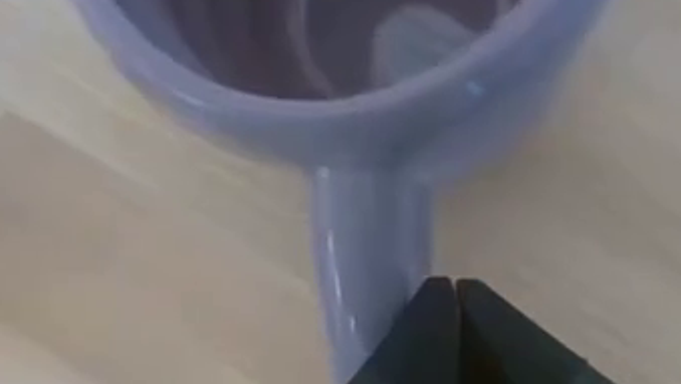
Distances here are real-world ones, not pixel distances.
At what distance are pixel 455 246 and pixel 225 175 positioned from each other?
0.198 meters

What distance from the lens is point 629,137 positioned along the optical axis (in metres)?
0.181

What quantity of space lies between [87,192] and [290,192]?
0.389 feet

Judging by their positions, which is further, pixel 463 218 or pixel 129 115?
pixel 129 115

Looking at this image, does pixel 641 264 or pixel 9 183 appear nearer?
pixel 641 264

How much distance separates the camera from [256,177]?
363mm

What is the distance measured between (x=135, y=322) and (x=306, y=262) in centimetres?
10.4

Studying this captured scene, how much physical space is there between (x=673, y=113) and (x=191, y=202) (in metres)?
0.263

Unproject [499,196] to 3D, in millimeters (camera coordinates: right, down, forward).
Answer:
(48, 1, 191)

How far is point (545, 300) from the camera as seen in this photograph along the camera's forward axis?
0.614ft

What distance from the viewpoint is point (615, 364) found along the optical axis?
0.598 ft

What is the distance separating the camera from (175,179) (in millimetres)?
373

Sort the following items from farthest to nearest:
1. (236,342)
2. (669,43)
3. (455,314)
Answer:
(236,342) → (669,43) → (455,314)

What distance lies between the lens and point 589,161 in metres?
0.184

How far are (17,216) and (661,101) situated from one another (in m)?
0.353

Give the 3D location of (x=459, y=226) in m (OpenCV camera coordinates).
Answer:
(0.036, 0.010, 0.195)

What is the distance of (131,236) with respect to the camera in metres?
0.377

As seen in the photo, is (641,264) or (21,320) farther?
(21,320)

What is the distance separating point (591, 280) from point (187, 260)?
0.243 metres

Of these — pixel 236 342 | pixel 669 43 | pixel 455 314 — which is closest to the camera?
pixel 455 314

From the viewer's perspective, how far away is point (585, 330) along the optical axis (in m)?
0.184

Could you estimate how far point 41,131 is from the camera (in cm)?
39.2

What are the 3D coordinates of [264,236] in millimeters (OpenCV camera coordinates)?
(-40, 24, 360)
